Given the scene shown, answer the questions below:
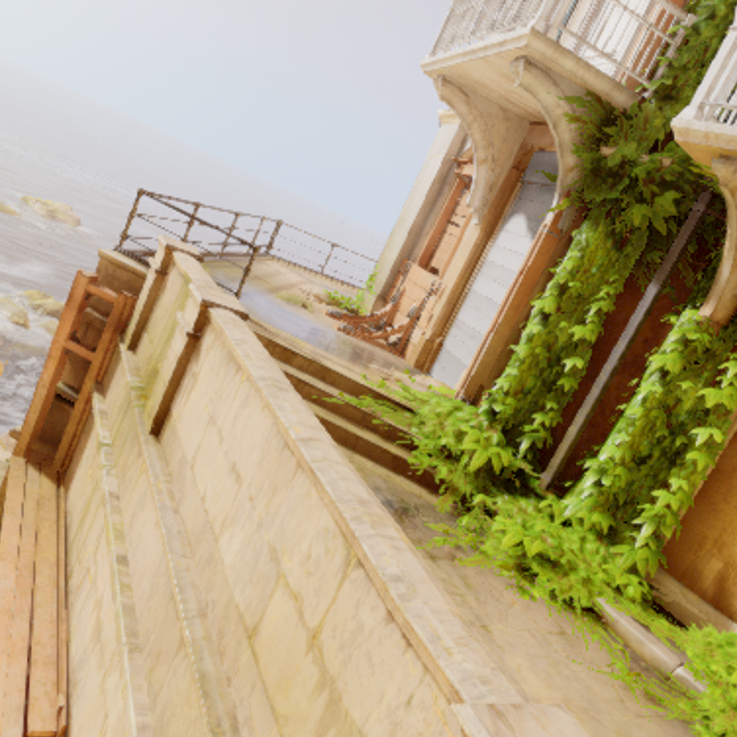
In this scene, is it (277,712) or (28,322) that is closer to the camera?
(277,712)

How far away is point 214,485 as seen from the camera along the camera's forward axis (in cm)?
485

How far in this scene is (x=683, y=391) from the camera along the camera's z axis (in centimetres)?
696

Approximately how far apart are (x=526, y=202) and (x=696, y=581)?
5967mm

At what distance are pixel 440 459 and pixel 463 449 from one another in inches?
13.0

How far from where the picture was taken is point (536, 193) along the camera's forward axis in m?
10.0

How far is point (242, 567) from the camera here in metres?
4.12

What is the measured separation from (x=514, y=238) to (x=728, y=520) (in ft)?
16.9

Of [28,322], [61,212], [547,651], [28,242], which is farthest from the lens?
[61,212]

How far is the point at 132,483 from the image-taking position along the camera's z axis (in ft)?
20.7

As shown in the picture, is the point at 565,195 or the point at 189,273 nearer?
the point at 189,273

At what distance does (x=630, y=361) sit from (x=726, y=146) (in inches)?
115

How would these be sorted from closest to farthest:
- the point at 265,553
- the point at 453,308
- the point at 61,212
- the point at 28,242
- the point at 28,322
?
the point at 265,553 < the point at 453,308 < the point at 28,322 < the point at 28,242 < the point at 61,212

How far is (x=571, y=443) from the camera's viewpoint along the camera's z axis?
25.5 ft

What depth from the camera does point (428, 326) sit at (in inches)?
447

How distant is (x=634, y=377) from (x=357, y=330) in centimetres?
516

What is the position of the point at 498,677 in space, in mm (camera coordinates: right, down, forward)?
(495, 1180, 2504)

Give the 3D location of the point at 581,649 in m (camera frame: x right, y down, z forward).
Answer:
(1.82, 2.41, 5.65)

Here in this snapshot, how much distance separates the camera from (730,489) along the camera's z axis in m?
6.88

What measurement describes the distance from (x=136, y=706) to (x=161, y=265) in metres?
5.30

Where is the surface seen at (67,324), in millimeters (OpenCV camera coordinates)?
(-4343, -652, 8782)

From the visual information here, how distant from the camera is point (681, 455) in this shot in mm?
6988

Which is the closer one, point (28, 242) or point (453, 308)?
point (453, 308)
